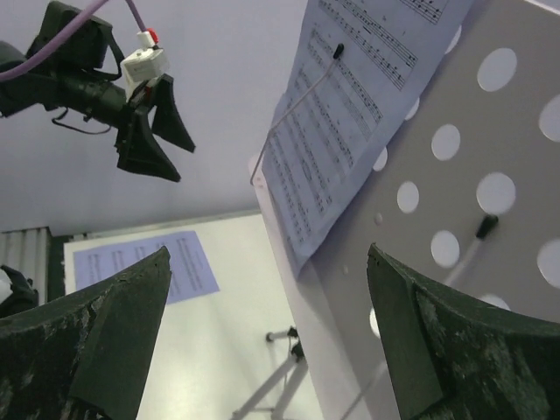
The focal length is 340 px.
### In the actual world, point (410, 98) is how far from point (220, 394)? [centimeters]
About 62.7 cm apart.

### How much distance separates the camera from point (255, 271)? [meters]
It's about 0.883 m away.

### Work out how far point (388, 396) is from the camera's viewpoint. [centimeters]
Depth: 24.0 cm.

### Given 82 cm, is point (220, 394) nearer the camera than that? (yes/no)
yes

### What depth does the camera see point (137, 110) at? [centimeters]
About 43.3 cm from the camera.

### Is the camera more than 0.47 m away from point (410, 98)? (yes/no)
no

